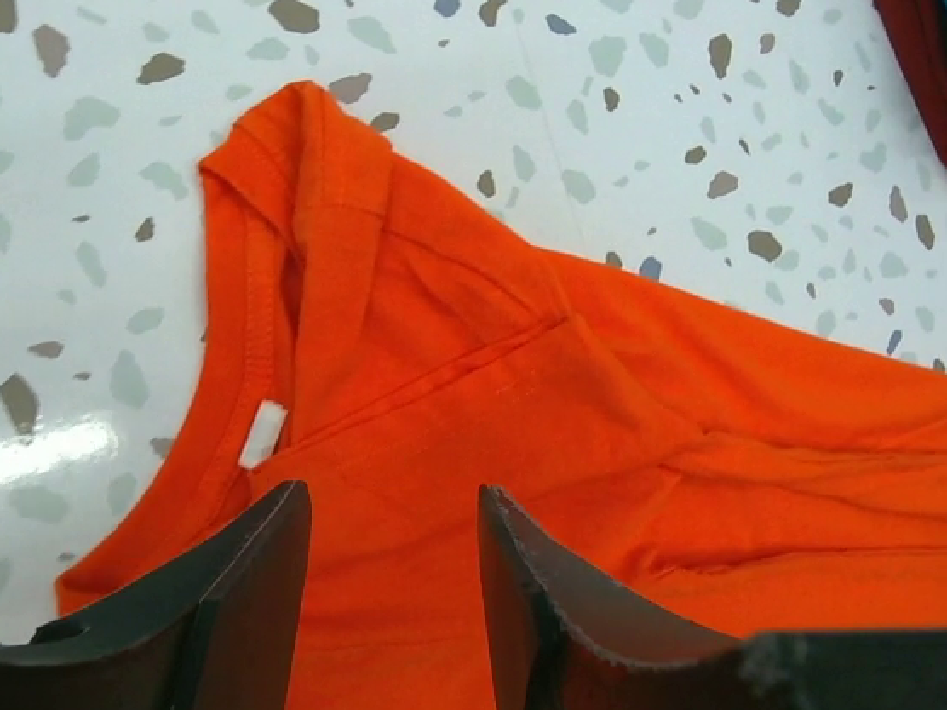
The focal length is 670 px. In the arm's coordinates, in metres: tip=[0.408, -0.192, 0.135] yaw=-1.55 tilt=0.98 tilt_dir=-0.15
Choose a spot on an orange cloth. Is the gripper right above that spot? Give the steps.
Orange cloth: pixel (755, 470)
Going straight down, the gripper lands at: (330, 482)
Error right in the picture ≈ 0.195 m
Error up in the picture ≈ 0.004 m
Picture right, in the arm's axes = (cos(yaw), sin(yaw)) = (cos(-1.55), sin(-1.55)) = (0.021, -1.000)
Picture up, in the arm's axes = (-sin(yaw), cos(yaw)) = (1.000, 0.021)
Move = error right × picture right + error up × picture up = 0.195 × (0.021, -1.000) + 0.004 × (1.000, 0.021) = (0.008, -0.195) m
New position = tip + move = (0.408, -0.192) + (0.008, -0.195) = (0.416, -0.387) m
Length of the move = √(0.008² + (-0.195)²) = 0.195 m
Lined up (within 0.02 m)? 0.195 ≥ 0.02, so no
